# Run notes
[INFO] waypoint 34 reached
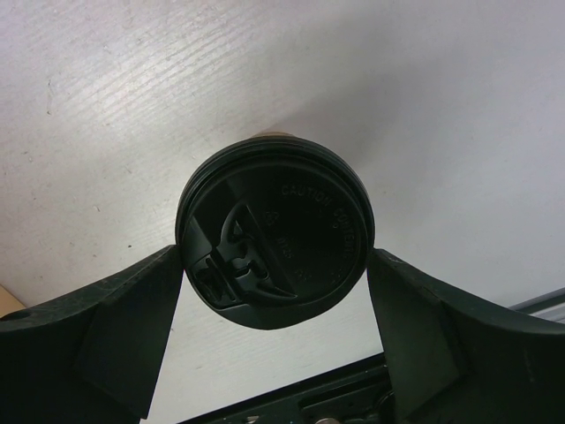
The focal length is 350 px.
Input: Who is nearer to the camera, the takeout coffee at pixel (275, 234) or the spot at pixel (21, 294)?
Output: The takeout coffee at pixel (275, 234) is closer.
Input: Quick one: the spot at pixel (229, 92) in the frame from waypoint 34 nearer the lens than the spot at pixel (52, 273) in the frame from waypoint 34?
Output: yes
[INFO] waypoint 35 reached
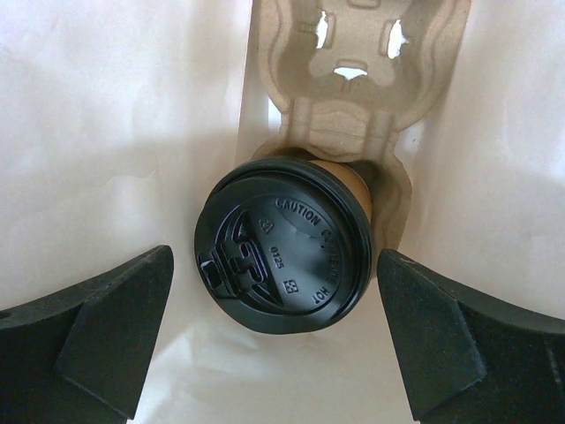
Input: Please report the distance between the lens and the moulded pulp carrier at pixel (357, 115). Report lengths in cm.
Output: Roughly 16 cm.
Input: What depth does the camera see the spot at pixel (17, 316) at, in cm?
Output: That's 7 cm.
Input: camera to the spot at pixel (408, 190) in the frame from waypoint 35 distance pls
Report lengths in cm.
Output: That's 16 cm.
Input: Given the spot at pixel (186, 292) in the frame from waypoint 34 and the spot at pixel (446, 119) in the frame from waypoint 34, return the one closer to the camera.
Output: The spot at pixel (446, 119) in the frame from waypoint 34 is in front.
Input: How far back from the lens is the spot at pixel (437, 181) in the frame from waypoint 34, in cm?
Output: Somewhere near 24 cm.
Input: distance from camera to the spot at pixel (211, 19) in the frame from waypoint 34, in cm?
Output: I'd estimate 20 cm.
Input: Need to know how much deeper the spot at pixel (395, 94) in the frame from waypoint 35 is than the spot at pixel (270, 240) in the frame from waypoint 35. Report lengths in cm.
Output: The spot at pixel (395, 94) in the frame from waypoint 35 sits 3 cm further back.
